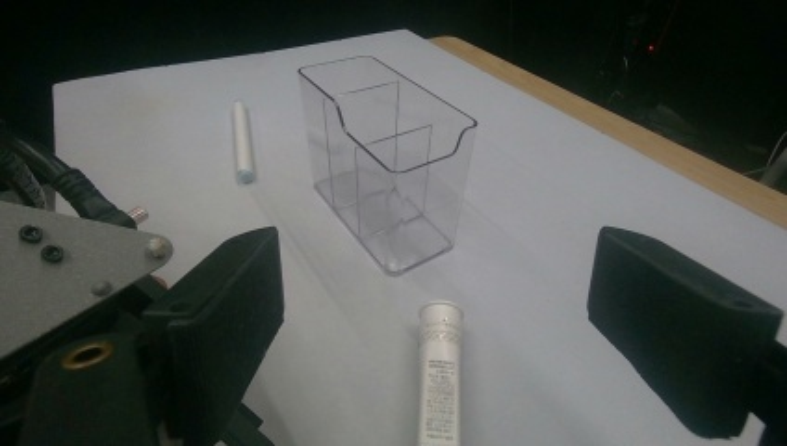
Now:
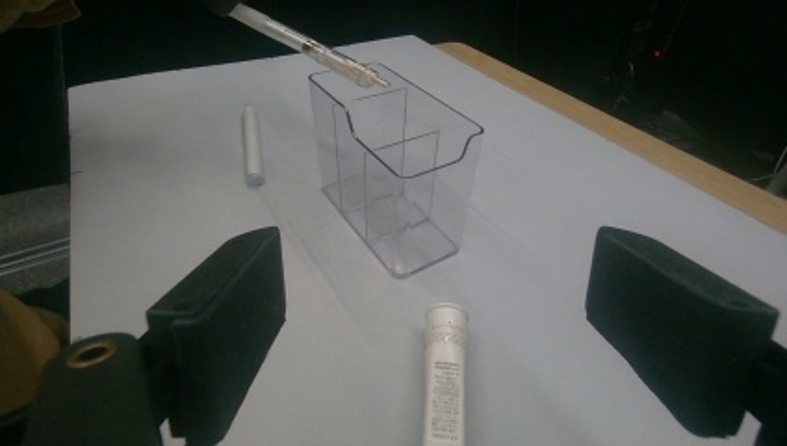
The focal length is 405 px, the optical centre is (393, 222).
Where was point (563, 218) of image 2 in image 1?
[559, 212]
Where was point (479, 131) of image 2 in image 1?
[473, 123]
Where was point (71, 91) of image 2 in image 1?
[56, 88]
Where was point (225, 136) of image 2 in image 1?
[216, 133]
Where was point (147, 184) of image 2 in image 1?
[135, 182]
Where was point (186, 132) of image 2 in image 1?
[176, 129]
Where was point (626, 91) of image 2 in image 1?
[621, 86]
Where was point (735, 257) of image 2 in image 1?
[732, 250]
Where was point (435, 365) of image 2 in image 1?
[429, 363]
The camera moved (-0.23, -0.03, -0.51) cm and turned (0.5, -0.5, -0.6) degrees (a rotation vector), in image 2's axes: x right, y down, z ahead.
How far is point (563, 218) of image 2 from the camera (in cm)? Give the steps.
Match in image 1: (559, 212)
Lens distortion: small
Corrected for the turn = (559, 212) rotated by (-0.5, 0.5, 0.6) degrees = (563, 217)
Parallax in y = 217 - 218 = -1 px, too small to triangulate
Depth ≈ 34.3 cm
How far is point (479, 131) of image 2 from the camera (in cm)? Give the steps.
Match in image 1: (473, 123)
Lens distortion: small
Corrected for the turn = (473, 123) rotated by (-0.5, 0.5, 0.6) degrees = (478, 127)
Parallax in y = 127 - 131 = -4 px, too small to triangulate
Depth ≈ 24.3 cm
